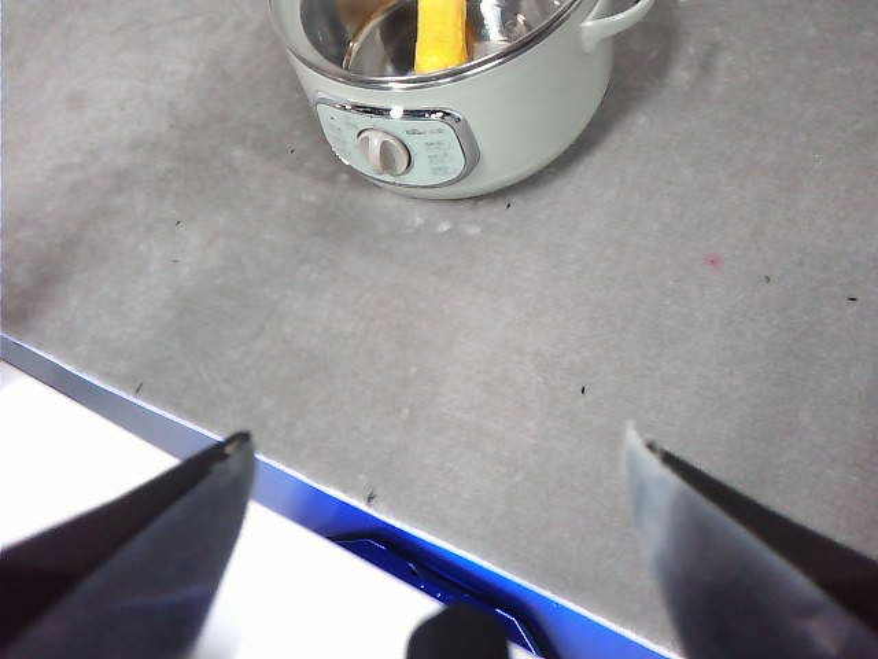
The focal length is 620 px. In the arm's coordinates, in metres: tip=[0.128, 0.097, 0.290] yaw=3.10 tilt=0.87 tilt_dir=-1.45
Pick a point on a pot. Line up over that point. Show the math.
Pot: at (461, 131)
Where the gripper would land: (532, 578)
Error right in the picture ≈ -0.025 m
Error up in the picture ≈ 0.268 m
Picture right, in the arm's axes = (cos(yaw), sin(yaw)) = (cos(3.10), sin(3.10)) = (-0.999, 0.042)
Picture up, in the arm's axes = (-sin(yaw), cos(yaw)) = (-0.042, -0.999)
Move = error right × picture right + error up × picture up = -0.025 × (-0.999, 0.042) + 0.268 × (-0.042, -0.999) = (0.014, -0.269) m
Target = tip + move = (0.128, 0.097) + (0.014, -0.269) = (0.142, -0.172) m
Length of the move = √(0.014² + (-0.269)²) = 0.269 m
Lined up already (within 0.02 m)? 0.269 ≥ 0.02, so no
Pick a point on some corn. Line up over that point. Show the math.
Corn: at (441, 48)
Where the gripper would land: (532, 578)
Error right in the picture ≈ -0.042 m
Error up in the picture ≈ 0.364 m
Picture right, in the arm's axes = (cos(yaw), sin(yaw)) = (cos(3.10), sin(3.10)) = (-0.999, 0.042)
Picture up, in the arm's axes = (-sin(yaw), cos(yaw)) = (-0.042, -0.999)
Move = error right × picture right + error up × picture up = -0.042 × (-0.999, 0.042) + 0.364 × (-0.042, -0.999) = (0.027, -0.365) m
Target = tip + move = (0.128, 0.097) + (0.027, -0.365) = (0.155, -0.268) m
Length of the move = √(0.027² + (-0.365)²) = 0.366 m
Lined up already (within 0.02 m)? 0.366 ≥ 0.02, so no
